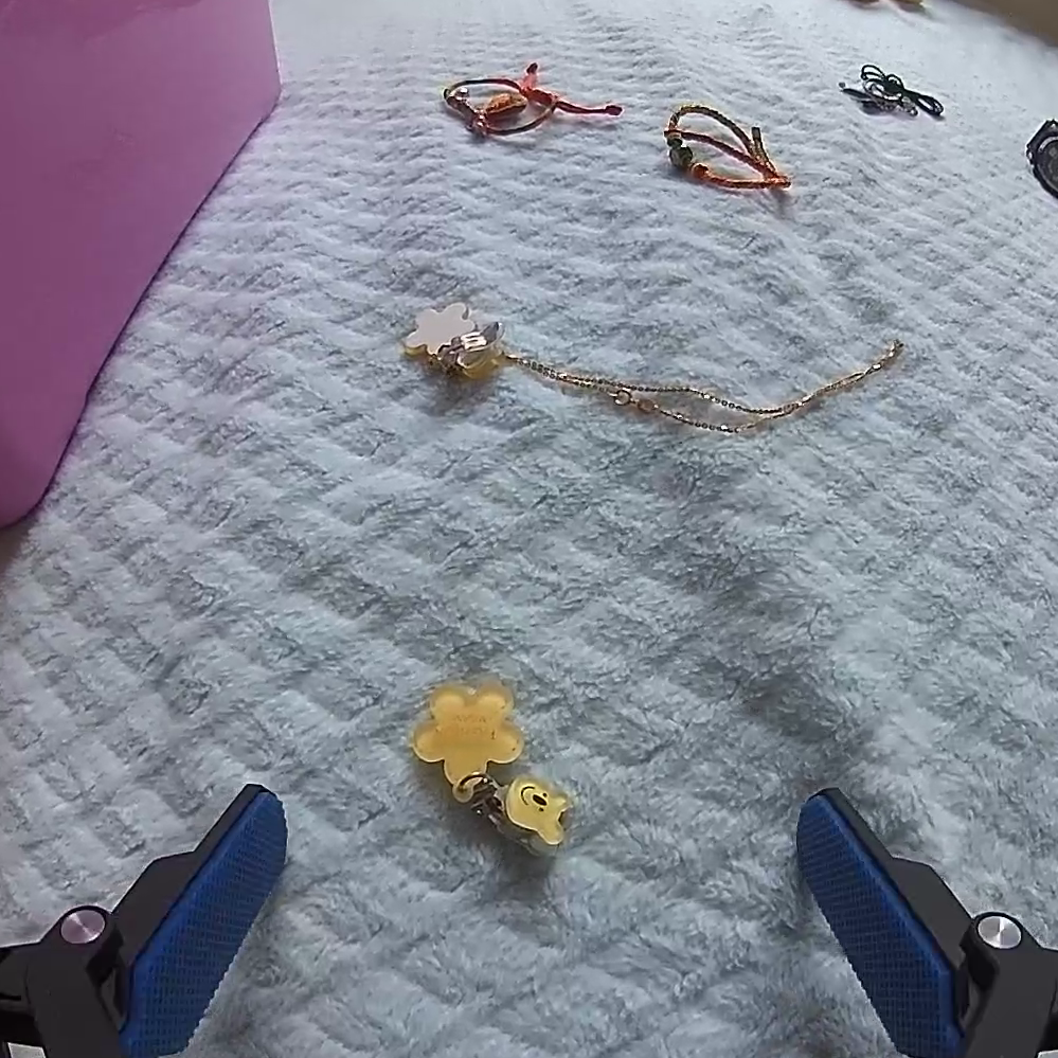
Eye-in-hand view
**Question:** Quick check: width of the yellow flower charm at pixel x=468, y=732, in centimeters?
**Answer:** 2.0

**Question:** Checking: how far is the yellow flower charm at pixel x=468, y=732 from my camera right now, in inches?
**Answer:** 4.7

